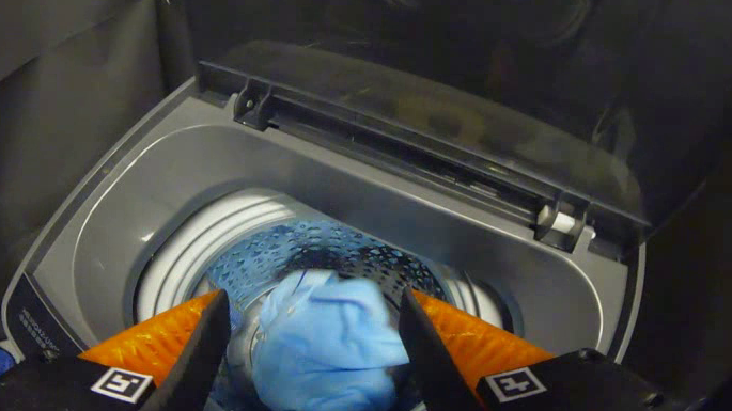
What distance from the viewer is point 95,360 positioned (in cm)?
7.3

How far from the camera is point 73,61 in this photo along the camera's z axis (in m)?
0.389

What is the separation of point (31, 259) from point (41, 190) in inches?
19.44

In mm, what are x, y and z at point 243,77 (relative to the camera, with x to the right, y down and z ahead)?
(-97, -116, 248)

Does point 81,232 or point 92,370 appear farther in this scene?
point 81,232

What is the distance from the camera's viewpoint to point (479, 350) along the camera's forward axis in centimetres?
10.4

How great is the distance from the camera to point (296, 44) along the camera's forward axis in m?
0.207

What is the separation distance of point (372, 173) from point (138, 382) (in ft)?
0.650

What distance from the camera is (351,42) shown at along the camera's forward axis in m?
0.191

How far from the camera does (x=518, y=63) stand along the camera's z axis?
16.2 centimetres

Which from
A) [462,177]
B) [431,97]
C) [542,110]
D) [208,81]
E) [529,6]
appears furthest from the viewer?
[208,81]

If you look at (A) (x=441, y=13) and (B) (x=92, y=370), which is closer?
(B) (x=92, y=370)

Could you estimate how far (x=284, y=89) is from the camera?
0.240m

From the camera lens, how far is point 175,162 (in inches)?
9.62

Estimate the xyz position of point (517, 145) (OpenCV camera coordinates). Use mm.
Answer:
(98, -41, 208)

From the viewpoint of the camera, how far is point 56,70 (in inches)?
14.63

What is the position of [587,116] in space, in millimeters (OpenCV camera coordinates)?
(130, -53, 167)

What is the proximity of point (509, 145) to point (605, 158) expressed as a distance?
2.62 inches

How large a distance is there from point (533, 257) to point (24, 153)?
0.745 m

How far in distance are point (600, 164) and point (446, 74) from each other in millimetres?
118

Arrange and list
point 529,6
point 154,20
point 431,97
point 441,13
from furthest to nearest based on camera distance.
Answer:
point 154,20
point 431,97
point 441,13
point 529,6

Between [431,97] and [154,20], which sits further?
[154,20]

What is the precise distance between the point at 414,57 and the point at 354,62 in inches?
1.62
